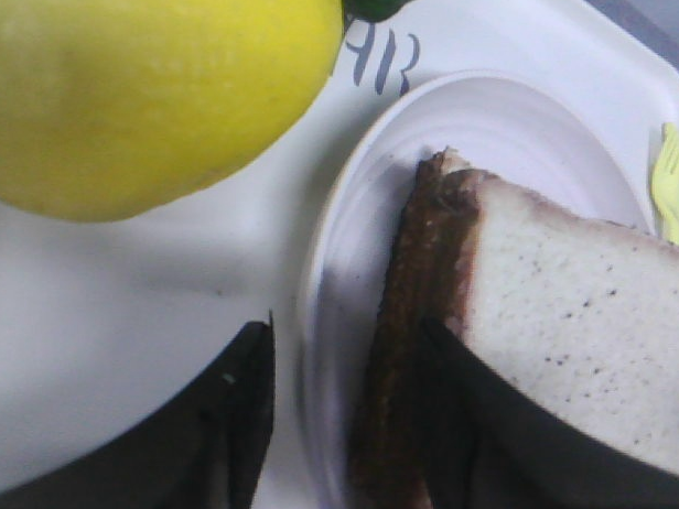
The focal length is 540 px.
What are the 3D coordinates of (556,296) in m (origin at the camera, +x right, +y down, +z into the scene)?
(0.060, 0.012, 0.150)

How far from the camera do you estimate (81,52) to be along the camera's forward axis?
8.1cm

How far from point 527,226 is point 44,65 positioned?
4.57 inches

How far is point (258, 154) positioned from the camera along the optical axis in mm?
111

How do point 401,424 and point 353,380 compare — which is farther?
point 353,380

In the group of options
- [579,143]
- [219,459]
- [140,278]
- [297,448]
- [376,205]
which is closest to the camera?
[219,459]

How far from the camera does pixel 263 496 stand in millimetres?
149

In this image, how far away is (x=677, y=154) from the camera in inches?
13.08

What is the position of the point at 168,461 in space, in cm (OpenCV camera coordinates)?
(-2.1, 2.5, 6.8)

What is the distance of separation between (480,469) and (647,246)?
0.408 feet

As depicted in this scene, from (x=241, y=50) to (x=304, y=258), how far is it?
0.08 metres

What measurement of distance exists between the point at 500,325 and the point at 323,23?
8.5cm

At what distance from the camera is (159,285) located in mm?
137

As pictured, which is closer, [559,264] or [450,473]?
[450,473]

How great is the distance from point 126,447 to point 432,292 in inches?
3.59

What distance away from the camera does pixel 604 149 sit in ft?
0.81

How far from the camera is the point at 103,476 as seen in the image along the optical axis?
0.07m

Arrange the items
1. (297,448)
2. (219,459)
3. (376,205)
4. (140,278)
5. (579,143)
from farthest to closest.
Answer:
(579,143) > (376,205) > (297,448) > (140,278) > (219,459)

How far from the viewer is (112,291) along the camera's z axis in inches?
5.12

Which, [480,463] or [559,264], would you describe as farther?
[559,264]

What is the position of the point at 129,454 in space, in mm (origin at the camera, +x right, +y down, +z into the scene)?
(-27, 25, 70)

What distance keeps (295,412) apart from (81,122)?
101 mm

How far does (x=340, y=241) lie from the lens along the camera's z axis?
0.568 feet
